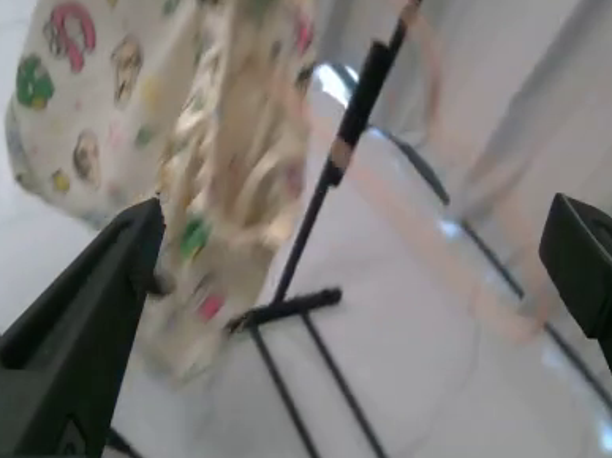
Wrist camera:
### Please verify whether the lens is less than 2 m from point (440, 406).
Yep

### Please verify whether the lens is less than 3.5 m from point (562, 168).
Yep

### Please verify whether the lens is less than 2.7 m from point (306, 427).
Yep

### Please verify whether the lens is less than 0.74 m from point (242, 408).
Nope

